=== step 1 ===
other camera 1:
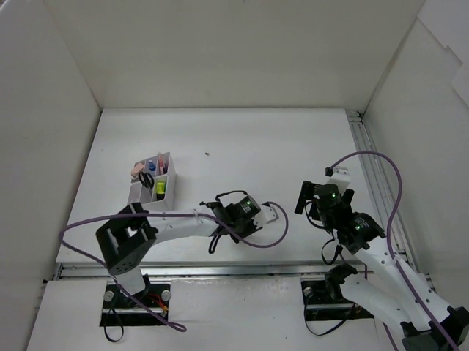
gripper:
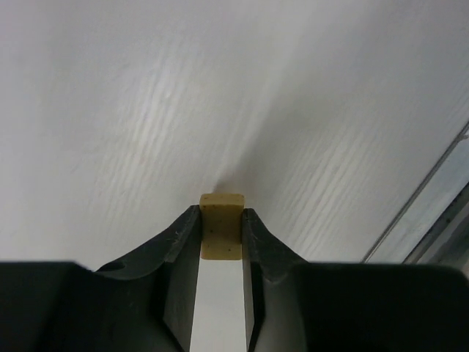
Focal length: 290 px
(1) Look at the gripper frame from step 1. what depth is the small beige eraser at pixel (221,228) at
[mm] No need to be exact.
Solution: 136 millimetres
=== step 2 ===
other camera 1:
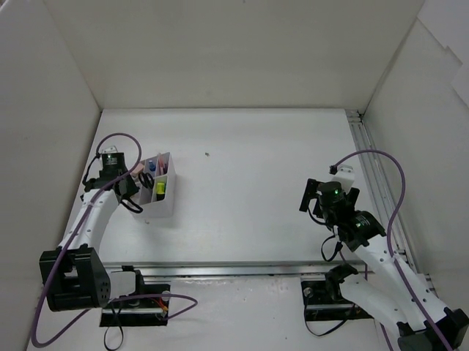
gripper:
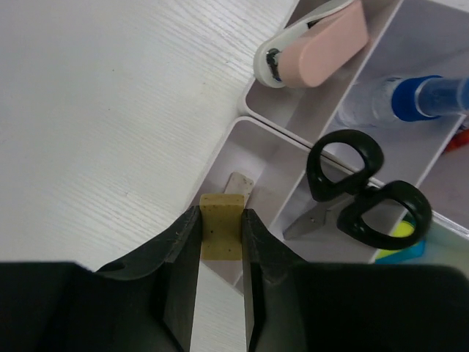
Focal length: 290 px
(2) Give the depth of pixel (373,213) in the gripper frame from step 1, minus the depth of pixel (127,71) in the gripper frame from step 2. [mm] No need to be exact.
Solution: -70 millimetres
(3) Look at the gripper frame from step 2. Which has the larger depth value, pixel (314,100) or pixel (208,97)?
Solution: pixel (208,97)
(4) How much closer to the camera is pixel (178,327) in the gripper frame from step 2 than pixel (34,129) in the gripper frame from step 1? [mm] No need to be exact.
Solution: 76 millimetres
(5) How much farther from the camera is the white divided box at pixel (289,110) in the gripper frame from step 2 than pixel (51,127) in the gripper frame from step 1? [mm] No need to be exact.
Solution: 79 millimetres
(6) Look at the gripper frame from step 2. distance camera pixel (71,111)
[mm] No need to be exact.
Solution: 235 millimetres
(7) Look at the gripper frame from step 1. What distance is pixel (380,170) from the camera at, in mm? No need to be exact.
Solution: 151 millimetres
